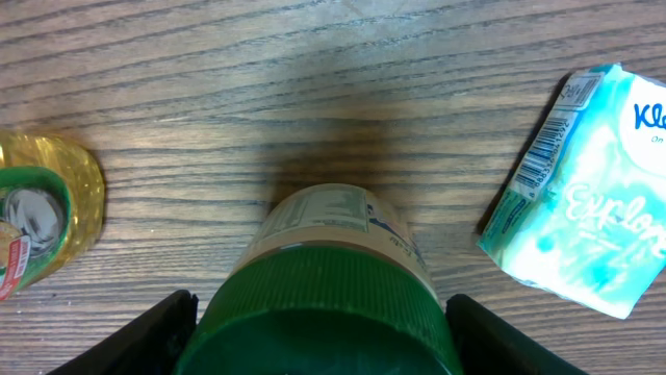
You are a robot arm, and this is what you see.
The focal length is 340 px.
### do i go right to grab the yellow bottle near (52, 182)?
no

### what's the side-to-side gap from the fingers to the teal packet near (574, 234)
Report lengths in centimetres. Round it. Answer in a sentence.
With respect to the gripper tips, the lateral displacement of the teal packet near (574, 234) is 8 centimetres right.

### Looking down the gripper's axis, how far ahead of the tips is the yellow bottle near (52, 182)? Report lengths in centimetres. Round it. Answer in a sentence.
The approach-axis offset between the TCP and the yellow bottle near (52, 182) is 4 centimetres.

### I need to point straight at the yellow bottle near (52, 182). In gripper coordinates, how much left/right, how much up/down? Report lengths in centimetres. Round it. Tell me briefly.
Move the gripper 10 centimetres left and 2 centimetres up.

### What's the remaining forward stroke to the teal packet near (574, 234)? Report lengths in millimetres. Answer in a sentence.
Along the tool axis, the teal packet near (574, 234) sits beyond the tool tip by 25 millimetres.

